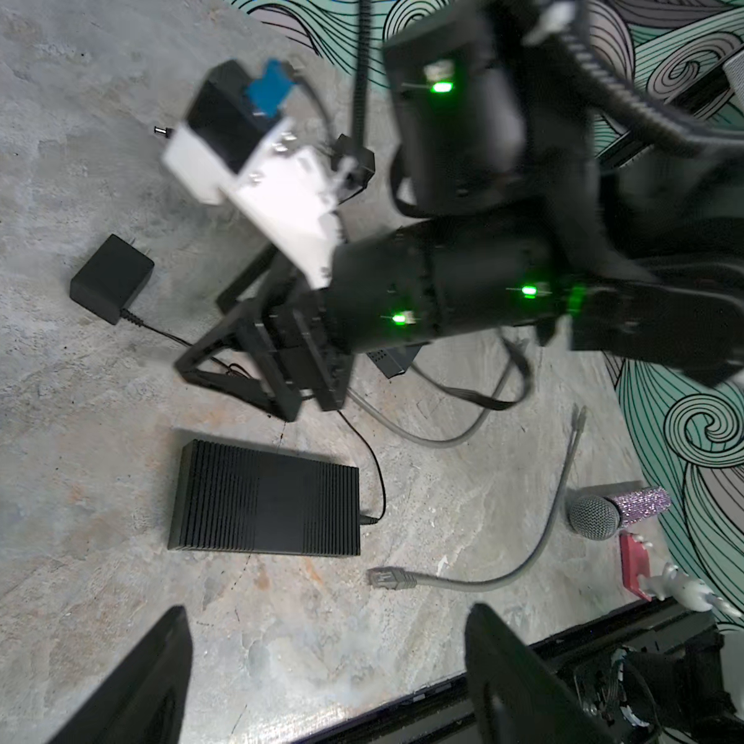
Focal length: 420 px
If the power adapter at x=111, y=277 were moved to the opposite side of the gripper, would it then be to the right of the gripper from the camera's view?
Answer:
Yes.
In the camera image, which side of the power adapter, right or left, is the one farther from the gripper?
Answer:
Left.
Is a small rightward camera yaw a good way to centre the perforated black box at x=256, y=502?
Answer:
No.
